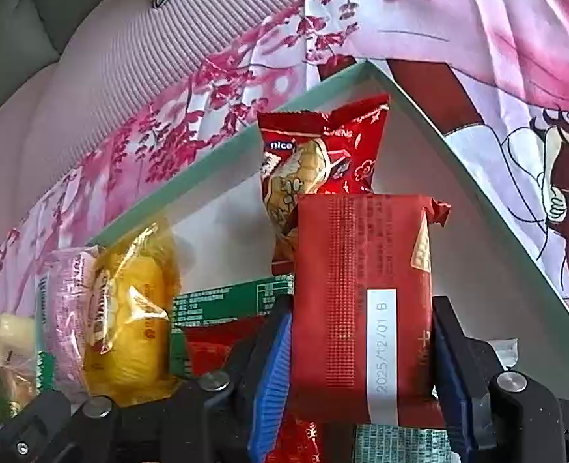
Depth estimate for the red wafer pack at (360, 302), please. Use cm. Approx. 10.7 cm
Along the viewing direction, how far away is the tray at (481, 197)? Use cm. Approx. 14.7 cm
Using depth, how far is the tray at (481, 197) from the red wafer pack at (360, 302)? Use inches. Approx. 3.0 in
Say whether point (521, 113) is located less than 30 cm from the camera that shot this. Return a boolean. True
